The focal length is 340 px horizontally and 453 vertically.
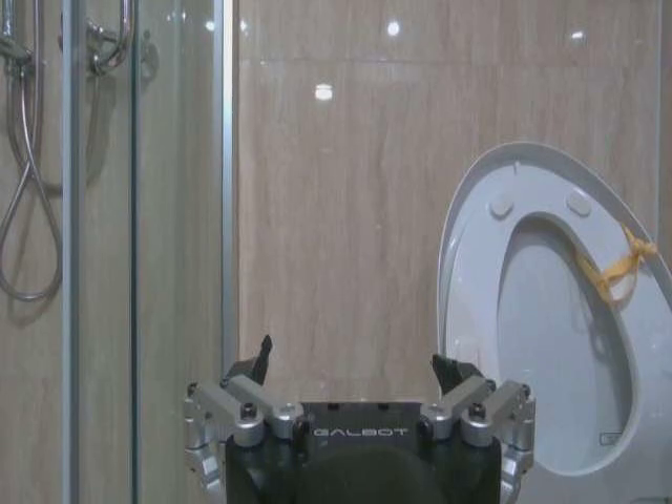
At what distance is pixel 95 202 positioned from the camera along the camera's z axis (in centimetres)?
35.8

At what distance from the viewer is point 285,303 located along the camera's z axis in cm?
77.2

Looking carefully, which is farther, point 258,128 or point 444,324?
point 258,128

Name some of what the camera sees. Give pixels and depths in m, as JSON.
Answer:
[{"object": "lid", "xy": [546, 315], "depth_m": 0.568}]

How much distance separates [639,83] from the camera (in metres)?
0.838

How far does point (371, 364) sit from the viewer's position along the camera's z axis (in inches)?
30.52

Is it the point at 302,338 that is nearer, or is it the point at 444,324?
the point at 444,324

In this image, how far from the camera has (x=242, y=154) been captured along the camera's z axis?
0.794 meters

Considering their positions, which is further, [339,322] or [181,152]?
[339,322]

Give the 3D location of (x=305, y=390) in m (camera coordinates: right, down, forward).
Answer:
(-0.073, 0.226, 0.760)

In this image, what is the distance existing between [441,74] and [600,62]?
0.405 meters

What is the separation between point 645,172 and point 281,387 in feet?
3.186

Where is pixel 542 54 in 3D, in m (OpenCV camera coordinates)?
(0.513, -0.377, 0.837)

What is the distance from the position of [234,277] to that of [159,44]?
0.382m

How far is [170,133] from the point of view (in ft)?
1.689

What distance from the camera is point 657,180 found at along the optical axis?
0.832 metres

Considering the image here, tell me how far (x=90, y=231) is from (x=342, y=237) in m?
0.517

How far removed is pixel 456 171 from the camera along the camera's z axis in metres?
0.819
